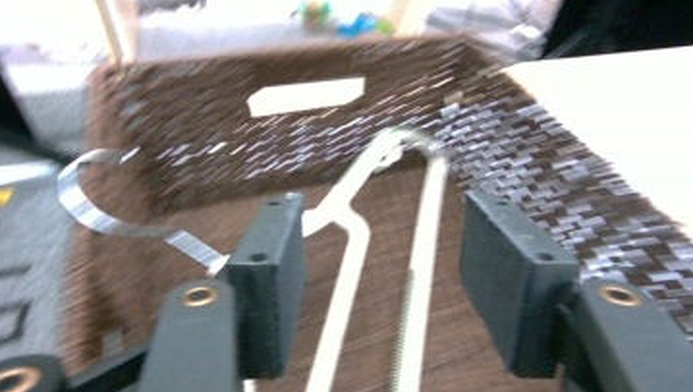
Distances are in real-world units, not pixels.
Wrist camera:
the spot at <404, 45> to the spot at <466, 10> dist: 213.7 centimeters
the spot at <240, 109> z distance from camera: 29.5 centimeters
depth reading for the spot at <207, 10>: 198.1 centimeters
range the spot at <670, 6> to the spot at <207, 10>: 181.7 centimeters
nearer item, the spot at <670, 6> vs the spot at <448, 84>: The spot at <448, 84>
